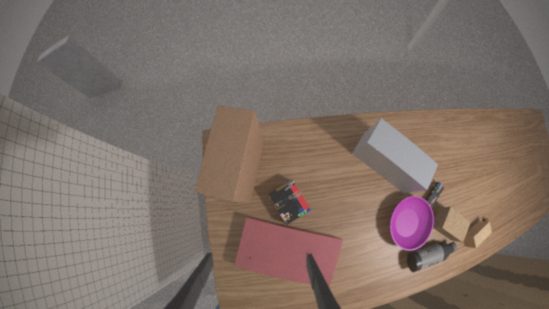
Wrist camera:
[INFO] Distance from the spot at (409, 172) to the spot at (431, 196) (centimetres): 15.9 centimeters
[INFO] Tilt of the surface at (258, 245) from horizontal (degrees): 0°
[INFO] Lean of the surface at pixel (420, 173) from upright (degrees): 90°
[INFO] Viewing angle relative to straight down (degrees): 13°
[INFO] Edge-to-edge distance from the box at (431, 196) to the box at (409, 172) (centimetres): 6.6 centimeters
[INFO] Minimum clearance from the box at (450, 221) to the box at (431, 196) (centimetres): 3.0 centimeters
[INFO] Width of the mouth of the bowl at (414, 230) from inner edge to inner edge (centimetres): 12.5 centimeters
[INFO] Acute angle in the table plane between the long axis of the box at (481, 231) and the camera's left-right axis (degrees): 21°
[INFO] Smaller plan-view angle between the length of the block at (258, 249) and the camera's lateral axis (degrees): 14°
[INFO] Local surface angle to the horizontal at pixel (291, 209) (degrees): 0°
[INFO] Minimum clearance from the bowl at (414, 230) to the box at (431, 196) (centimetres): 1.1 centimeters
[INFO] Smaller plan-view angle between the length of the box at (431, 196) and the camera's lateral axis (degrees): 44°
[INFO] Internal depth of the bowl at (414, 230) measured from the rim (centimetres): 2.9 centimeters
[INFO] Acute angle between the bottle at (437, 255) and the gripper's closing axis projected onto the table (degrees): 6°
